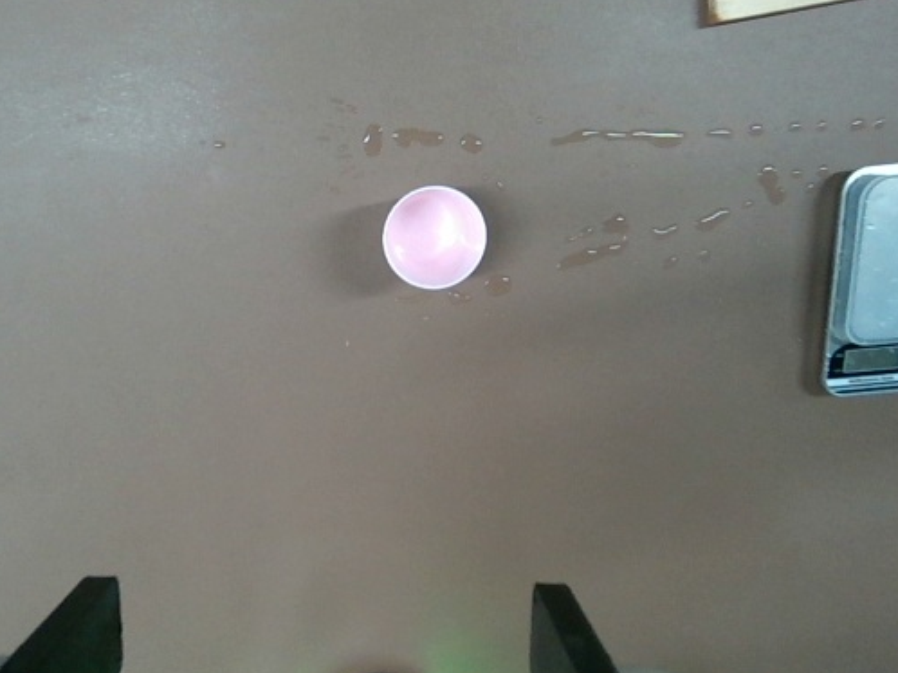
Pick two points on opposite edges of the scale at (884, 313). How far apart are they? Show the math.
True span ≈ 20.3 cm
Edges: (882, 166), (882, 390)
Span in the image = 390 - 166 = 224 px
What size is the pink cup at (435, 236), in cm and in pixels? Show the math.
True span ≈ 8.2 cm
Edges: (398, 274), (471, 201)
Span in the image = sqrt((471 - 398)^2 + (274 - 201)^2) = 103 px
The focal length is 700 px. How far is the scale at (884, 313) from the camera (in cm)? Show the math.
Depth = focal length * true span / span in the image = 700 * 20.3 / 224 = 63.4 cm
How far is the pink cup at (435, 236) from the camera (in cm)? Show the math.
Depth = focal length * true span / span in the image = 700 * 8.2 / 103 = 55.7 cm
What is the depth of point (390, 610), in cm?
71.2
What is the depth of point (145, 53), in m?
0.56
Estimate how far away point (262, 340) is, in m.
0.63
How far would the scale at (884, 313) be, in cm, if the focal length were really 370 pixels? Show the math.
Depth = focal length * true span / span in the image = 370 * 20.3 / 224 = 33.5 cm
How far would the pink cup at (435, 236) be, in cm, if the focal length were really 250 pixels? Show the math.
Depth = focal length * true span / span in the image = 250 * 8.2 / 103 = 19.9 cm
